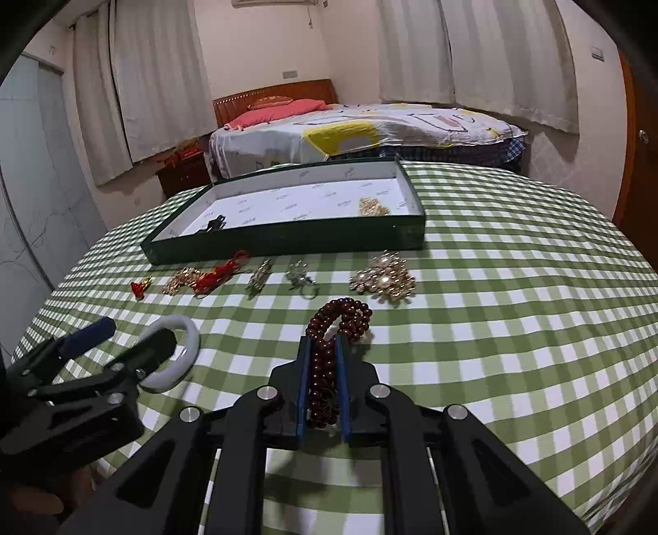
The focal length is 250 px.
Estimate the camera's range to the spot at (189,219). A rough figure will do. Use a full sentence.
The camera depth at the spot at (189,219) is 36 cm.
From this vantage point, how far off is the spot at (200,268)? A rough figure will do. Use a full sentence.
In this image, the depth of the spot at (200,268) is roughly 26 cm.
Is it more than 20 cm from the camera to the spot at (316,458)? Write 1 for yes and 0 for no.
0
So which is further, the spot at (531,338) or the spot at (135,171)? Use a full sentence.
Of the two, the spot at (531,338) and the spot at (135,171), the farther is the spot at (135,171).
Please compare the spot at (290,169) and the spot at (347,67) and say which is nearer to the camera. Use a full sentence.
Of the spot at (290,169) and the spot at (347,67), the camera is closer to the spot at (290,169).
Estimate the true distance between the spot at (200,268) and the spot at (189,219). A rough figure will do. Use a full sentence.
Taking depth into account, the spot at (200,268) and the spot at (189,219) are 16 cm apart.
How far from the spot at (290,169) is the spot at (135,171)? A rough figure will do. Use a full sentence.
The distance separating the spot at (135,171) and the spot at (290,169) is roughly 248 cm.
Taking depth into account, what's the distance between the spot at (347,67) and the spot at (531,338)? A rough figure will do. Use a full sentence.
The distance of the spot at (347,67) from the spot at (531,338) is about 301 cm.
